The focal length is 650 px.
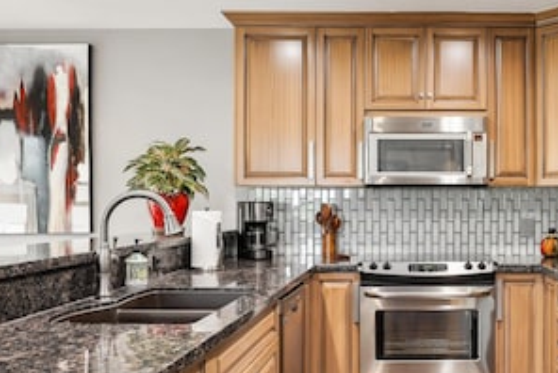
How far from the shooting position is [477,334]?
11.8 feet

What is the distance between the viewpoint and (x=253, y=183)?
4256 millimetres

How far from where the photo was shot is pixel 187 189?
3.85 meters

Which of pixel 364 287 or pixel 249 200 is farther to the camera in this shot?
pixel 249 200

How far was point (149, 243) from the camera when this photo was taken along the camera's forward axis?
325 centimetres

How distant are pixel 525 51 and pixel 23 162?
11.4 ft

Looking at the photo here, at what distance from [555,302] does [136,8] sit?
10.2 feet

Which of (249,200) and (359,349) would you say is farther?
(249,200)

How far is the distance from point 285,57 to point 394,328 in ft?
6.01

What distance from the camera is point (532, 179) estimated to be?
3.89 metres

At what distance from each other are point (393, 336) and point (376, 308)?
7.7 inches

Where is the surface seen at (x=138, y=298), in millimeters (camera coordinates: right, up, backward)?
(-520, -433, -2623)

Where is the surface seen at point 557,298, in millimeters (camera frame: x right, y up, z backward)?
(1524, -616, -3348)

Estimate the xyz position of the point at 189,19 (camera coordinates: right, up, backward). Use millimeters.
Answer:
(-558, 1095, -4553)

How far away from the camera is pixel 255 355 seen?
7.82 ft

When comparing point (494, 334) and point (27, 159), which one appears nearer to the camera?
point (494, 334)

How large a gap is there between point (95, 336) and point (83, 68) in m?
3.34

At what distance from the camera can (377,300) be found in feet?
12.1

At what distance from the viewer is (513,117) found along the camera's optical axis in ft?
12.9

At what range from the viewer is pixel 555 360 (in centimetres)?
339

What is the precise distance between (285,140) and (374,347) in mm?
1419
